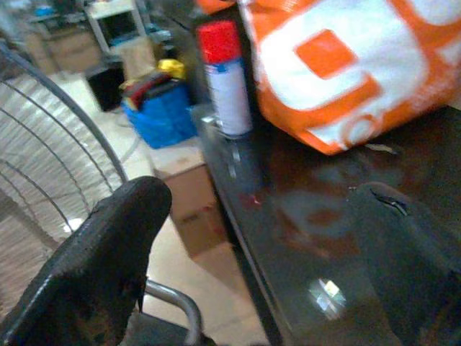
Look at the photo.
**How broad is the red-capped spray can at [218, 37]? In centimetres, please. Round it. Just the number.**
6

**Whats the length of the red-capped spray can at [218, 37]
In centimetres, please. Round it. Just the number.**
19

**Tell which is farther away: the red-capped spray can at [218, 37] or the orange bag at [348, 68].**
red-capped spray can

